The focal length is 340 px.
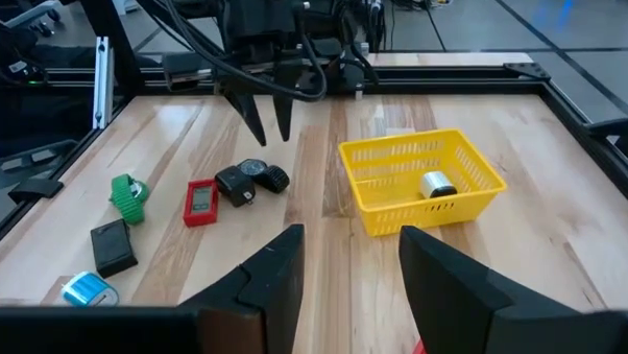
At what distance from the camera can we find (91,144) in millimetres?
525

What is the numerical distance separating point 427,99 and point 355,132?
0.525ft

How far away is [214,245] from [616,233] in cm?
43.4

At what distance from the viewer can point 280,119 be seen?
36.4cm

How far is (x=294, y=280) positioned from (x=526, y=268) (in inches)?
13.08

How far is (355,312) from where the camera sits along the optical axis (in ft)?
1.004

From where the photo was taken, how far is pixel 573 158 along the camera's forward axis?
17.71 inches

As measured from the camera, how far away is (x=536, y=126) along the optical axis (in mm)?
507

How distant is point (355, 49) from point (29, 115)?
65.9cm

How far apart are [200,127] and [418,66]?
0.411 meters

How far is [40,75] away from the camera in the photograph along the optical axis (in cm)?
65.8

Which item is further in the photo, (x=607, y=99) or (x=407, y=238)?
(x=607, y=99)

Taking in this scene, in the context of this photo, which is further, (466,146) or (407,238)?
(466,146)

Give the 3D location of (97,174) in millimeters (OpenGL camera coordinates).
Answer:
(-297, 3, -468)

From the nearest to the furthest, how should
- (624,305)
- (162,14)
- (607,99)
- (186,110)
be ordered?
1. (624,305)
2. (162,14)
3. (186,110)
4. (607,99)

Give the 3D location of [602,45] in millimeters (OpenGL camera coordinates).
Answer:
(2463, 1122, -2850)

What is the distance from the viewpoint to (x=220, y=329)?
42mm

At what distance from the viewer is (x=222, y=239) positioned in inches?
14.82

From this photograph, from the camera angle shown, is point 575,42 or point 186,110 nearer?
point 186,110

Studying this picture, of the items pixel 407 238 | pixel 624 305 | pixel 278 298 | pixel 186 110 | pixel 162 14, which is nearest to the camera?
pixel 278 298

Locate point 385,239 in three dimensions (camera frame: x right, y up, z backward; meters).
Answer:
(0.077, -0.068, -0.366)

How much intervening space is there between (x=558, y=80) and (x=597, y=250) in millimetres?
2702

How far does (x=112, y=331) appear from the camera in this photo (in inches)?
1.45
